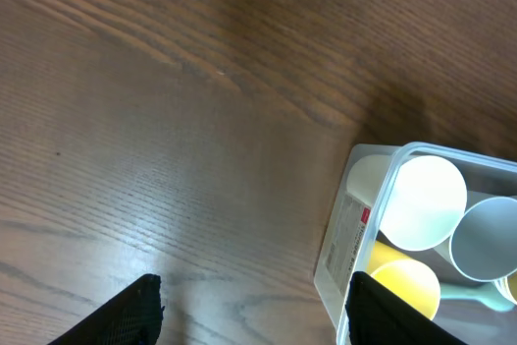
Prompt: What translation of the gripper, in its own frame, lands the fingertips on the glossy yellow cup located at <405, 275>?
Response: Right: 13.6 centimeters, down: 12.3 centimeters, forward: 13.6 centimeters

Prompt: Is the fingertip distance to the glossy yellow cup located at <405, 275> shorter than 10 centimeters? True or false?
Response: False

